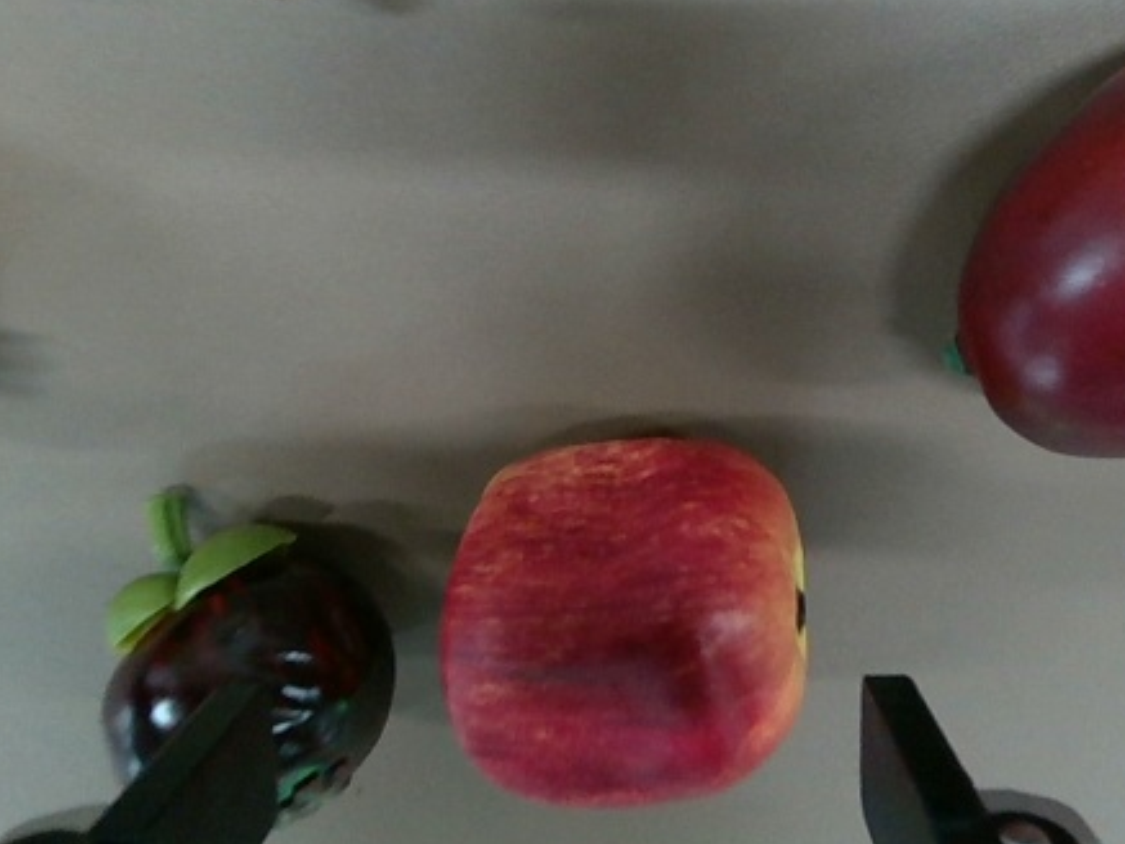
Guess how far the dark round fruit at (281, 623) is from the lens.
20.2 centimetres
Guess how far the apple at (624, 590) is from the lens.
17.1 centimetres
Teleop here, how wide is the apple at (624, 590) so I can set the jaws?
6.5 centimetres
